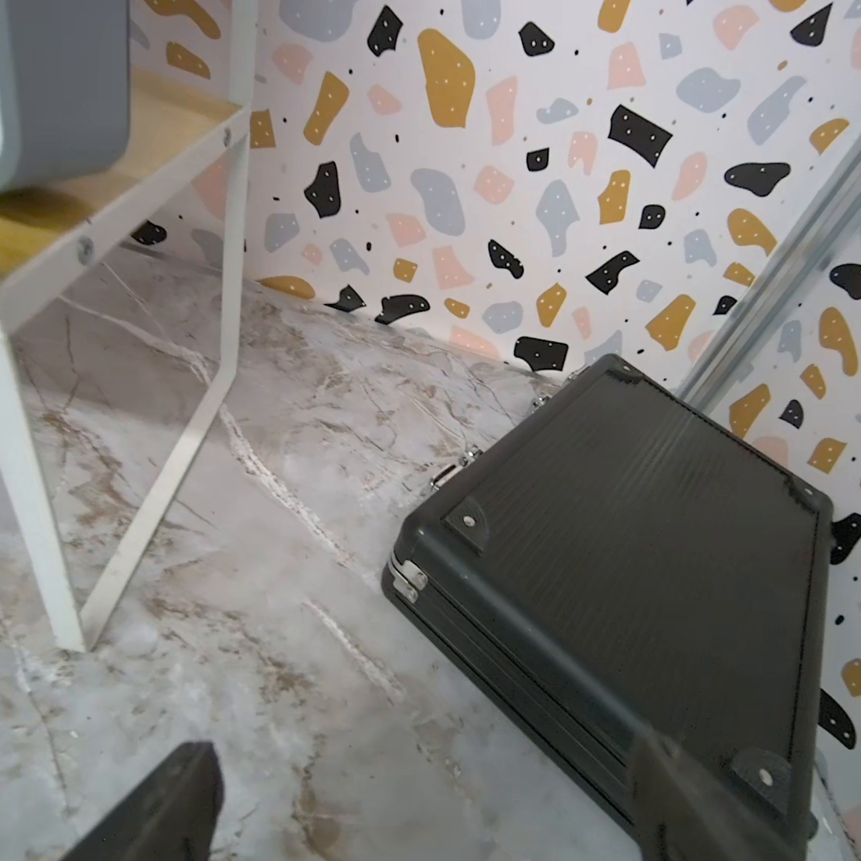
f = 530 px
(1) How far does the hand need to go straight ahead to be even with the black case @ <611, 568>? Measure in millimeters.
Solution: 157
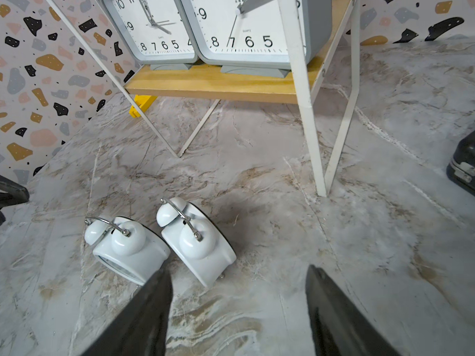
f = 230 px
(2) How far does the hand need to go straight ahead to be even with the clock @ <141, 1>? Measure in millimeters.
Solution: 269
